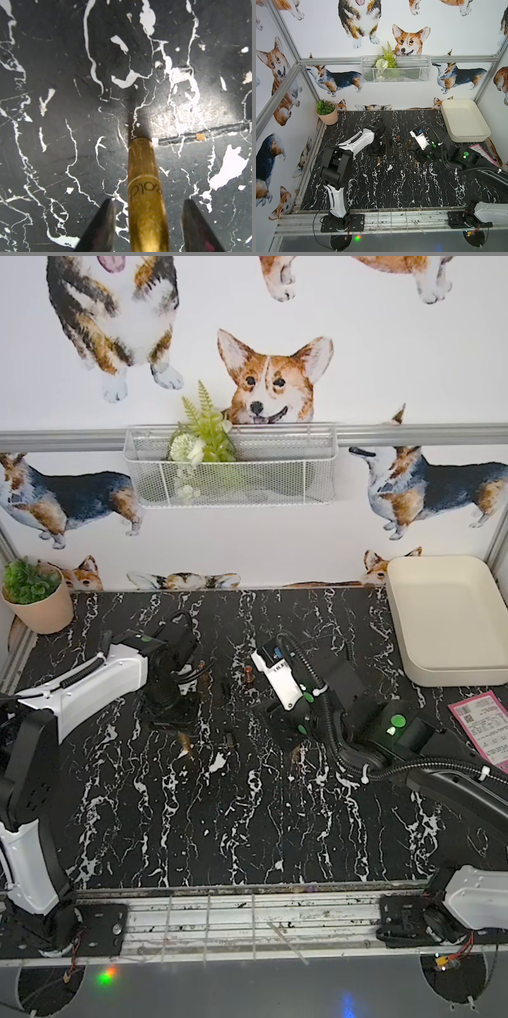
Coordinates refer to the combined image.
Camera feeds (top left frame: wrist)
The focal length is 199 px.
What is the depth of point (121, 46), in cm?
11.2
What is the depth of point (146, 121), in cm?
13.3
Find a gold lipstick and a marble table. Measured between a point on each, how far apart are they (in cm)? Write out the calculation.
Gold lipstick: pixel (142, 171), depth ~ 11.1 cm
Marble table: pixel (28, 48), depth ~ 10.7 cm
Offset in the image plane ~ 8.8 cm
Depth offset = 11.1 - 10.7 = 0.4 cm
Total distance = sqrt(offset in the image plane**2 + depth offset**2) = sqrt(8.8**2 + 0.4**2) = 8.8 cm
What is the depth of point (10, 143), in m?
0.129
